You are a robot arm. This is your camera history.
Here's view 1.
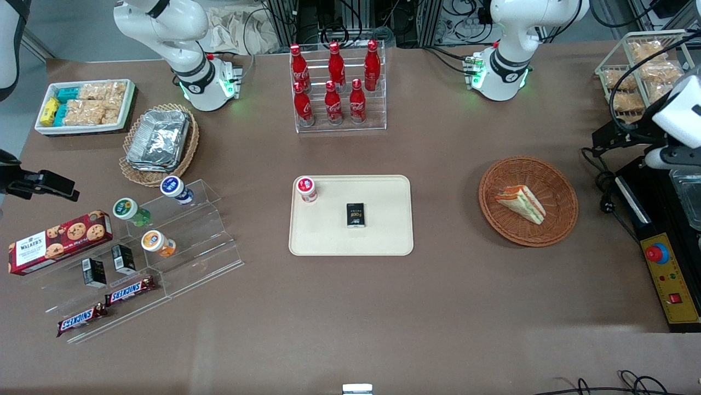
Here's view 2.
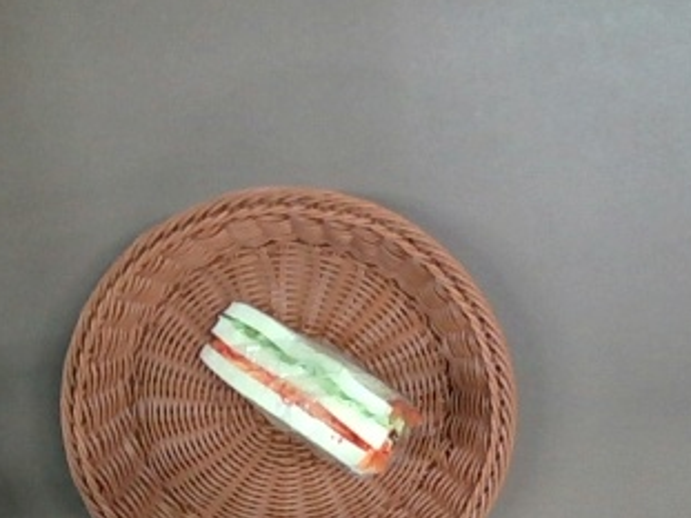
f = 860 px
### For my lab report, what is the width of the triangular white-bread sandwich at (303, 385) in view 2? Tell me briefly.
52 millimeters or so.

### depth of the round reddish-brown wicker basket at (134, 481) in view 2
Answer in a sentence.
The round reddish-brown wicker basket at (134, 481) in view 2 sits about 591 millimeters away.

